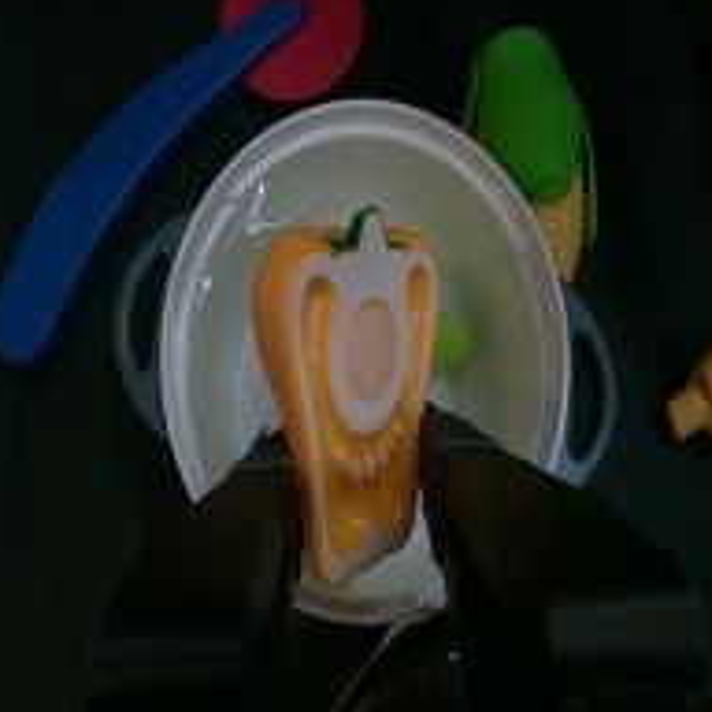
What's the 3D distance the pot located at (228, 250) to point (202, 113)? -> 0.078 m
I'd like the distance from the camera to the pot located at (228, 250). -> 0.193 m
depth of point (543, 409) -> 0.175 m
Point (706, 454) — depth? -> 0.227 m
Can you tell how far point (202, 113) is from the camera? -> 0.247 m
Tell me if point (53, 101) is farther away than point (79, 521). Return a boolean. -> true
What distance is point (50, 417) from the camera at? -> 0.225 m
